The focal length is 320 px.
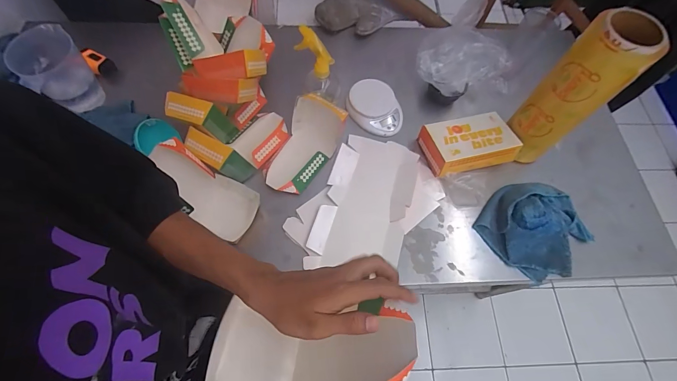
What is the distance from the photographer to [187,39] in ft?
1.928

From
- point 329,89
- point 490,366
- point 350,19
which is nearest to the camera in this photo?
point 329,89

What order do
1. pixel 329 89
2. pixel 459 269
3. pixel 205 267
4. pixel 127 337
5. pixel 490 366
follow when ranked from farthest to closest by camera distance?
pixel 490 366
pixel 329 89
pixel 459 269
pixel 205 267
pixel 127 337

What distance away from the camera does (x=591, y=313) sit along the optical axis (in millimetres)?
1406

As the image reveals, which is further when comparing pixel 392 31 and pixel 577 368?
pixel 577 368

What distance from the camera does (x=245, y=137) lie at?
2.286 ft

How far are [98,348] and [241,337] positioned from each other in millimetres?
180

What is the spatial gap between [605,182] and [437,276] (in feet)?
1.502

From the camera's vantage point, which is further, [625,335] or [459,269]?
[625,335]

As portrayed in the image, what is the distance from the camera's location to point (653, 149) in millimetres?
1755

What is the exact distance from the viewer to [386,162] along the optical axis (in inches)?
27.89

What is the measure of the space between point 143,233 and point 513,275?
24.78 inches

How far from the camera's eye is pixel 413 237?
654mm

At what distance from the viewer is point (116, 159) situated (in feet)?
0.957

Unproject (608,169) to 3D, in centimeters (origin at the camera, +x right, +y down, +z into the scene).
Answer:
(61.5, -4.8, 72.9)

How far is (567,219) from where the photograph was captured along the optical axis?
2.087 ft

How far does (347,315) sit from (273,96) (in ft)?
1.964

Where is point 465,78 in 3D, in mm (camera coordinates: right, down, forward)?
(267, -236, 674)

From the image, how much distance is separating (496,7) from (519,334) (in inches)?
65.66

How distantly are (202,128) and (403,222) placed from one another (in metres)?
0.436

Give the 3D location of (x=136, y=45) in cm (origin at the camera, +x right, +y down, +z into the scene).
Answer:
(-56.8, -40.9, 90.4)

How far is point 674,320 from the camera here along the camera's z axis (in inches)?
54.77

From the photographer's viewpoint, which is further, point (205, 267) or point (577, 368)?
point (577, 368)
